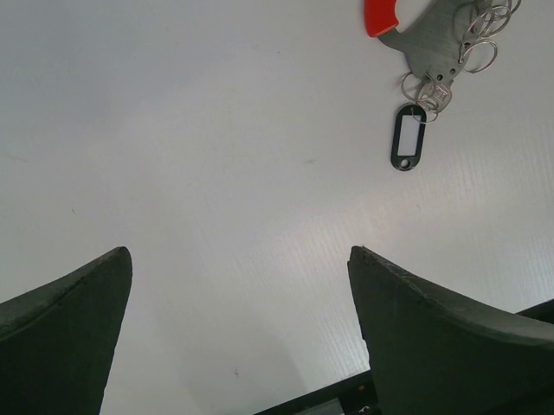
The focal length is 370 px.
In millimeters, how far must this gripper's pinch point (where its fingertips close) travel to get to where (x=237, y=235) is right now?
140

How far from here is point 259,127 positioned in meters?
0.27

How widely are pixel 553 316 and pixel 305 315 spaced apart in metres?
0.23

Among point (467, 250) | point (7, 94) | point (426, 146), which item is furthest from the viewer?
point (467, 250)

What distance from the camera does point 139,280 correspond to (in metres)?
0.29

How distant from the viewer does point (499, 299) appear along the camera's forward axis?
344 millimetres

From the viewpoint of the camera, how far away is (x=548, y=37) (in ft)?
0.92

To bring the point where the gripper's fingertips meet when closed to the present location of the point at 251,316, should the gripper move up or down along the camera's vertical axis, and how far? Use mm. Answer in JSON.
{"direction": "down", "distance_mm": 73}

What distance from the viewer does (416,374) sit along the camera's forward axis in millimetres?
95

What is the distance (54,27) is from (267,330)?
276 mm

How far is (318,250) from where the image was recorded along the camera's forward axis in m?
0.30

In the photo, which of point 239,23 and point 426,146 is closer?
point 239,23

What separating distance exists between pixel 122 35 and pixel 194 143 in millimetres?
84

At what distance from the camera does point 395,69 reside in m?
0.27

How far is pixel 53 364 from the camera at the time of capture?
0.08 meters

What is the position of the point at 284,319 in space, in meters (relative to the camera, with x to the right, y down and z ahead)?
(0.005, 0.095, 0.317)

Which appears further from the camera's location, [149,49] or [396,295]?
[149,49]

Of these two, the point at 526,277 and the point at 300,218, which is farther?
the point at 526,277

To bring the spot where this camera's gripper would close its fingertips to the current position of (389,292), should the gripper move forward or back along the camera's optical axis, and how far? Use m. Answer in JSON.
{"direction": "back", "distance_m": 0.037}

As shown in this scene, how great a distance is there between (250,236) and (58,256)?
0.489 ft

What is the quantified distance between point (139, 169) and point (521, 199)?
11.84 inches

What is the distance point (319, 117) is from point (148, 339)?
22.6 cm

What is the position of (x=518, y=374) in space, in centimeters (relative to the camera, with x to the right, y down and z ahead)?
(3.8, 2.6, 6.1)

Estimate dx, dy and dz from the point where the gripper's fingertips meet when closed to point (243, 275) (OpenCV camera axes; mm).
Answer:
(-12, 37, 150)

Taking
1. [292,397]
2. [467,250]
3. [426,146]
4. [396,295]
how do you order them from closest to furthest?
1. [396,295]
2. [426,146]
3. [467,250]
4. [292,397]

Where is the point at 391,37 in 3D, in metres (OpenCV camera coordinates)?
(0.078, -0.116, 0.262)

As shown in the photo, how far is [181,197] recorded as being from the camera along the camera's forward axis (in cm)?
27.2
